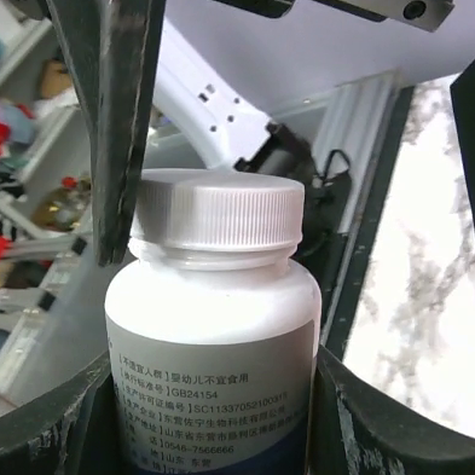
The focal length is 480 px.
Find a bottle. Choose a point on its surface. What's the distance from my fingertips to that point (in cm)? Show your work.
Where the fingertips would meet: at (219, 351), depth ≈ 14.9 cm
Bottle: at (213, 316), depth ≈ 9.3 cm
Forward = object depth - fingertip depth = 9.3 - 14.9 = -5.6 cm
Right of the fingertips ≈ 0.1 cm
Down from the fingertips ≈ -1.4 cm
Distance = √(forward² + right² + down²) = √((-5.6)² + 0.1² + (-1.4)²) = 5.8 cm
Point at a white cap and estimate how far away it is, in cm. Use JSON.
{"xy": [204, 210], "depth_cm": 9.0}
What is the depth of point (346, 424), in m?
0.089
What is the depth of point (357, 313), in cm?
46.4
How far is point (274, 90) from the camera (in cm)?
74.5
